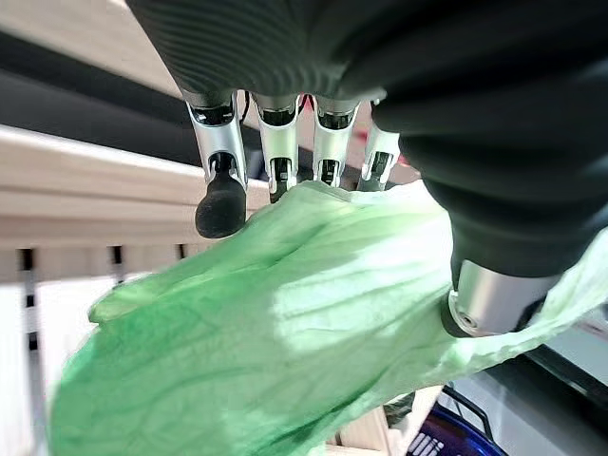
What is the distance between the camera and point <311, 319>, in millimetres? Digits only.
111

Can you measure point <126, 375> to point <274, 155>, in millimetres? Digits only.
112

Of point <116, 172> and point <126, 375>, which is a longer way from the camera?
point <116, 172>

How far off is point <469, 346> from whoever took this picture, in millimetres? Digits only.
113

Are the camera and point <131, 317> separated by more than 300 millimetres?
No.

